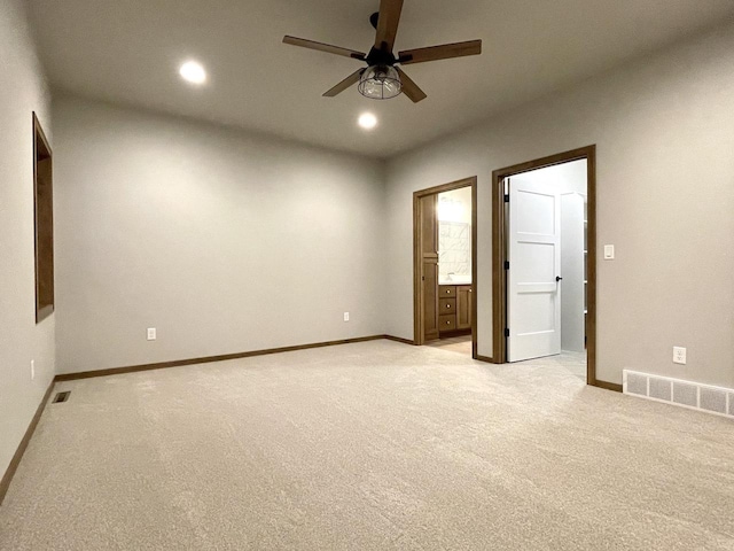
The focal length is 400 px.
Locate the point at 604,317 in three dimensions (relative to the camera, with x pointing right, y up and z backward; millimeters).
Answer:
(1964, -345, -3307)

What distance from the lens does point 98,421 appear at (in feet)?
8.55

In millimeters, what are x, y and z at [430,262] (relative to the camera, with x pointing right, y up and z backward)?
(899, 186, -5656)

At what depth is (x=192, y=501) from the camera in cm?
168

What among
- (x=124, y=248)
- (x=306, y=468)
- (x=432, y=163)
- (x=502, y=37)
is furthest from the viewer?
(x=432, y=163)

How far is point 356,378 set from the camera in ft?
12.0

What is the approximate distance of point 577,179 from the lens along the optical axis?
5.08 meters

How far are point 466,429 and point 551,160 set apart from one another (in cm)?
260

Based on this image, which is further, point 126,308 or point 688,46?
point 126,308

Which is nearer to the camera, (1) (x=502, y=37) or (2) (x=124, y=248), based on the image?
(1) (x=502, y=37)

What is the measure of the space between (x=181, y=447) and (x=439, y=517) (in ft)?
4.79

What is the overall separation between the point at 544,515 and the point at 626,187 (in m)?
2.65

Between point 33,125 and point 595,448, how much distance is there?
158 inches

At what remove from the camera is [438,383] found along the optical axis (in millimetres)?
3463

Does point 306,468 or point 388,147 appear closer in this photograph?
point 306,468

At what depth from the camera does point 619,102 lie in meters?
3.19

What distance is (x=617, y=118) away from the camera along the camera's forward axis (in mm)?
3207

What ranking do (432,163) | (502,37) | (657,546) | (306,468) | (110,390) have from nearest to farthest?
1. (657,546)
2. (306,468)
3. (502,37)
4. (110,390)
5. (432,163)

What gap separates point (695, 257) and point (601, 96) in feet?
4.88

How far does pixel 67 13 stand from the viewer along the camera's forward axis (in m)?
2.50

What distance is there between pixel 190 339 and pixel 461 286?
4.03 meters

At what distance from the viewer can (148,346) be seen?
403cm

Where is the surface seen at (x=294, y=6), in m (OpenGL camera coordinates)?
(-0.45, 1.65, -2.45)
